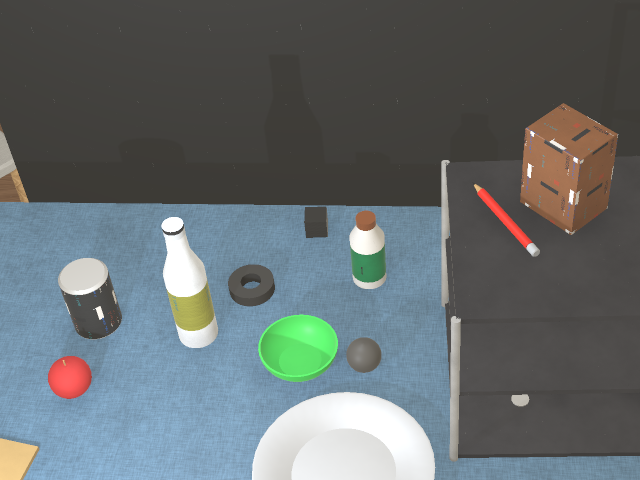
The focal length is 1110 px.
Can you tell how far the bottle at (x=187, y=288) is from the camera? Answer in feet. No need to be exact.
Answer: 5
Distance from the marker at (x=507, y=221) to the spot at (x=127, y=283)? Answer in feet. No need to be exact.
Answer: 2
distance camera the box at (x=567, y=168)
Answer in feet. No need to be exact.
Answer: 4
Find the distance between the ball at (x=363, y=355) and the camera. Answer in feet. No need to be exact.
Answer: 5
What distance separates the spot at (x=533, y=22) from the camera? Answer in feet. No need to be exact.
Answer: 6
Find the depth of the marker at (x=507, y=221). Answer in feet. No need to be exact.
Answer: 5
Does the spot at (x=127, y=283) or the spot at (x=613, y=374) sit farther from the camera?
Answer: spot at (x=127, y=283)
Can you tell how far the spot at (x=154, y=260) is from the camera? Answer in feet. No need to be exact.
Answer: 6
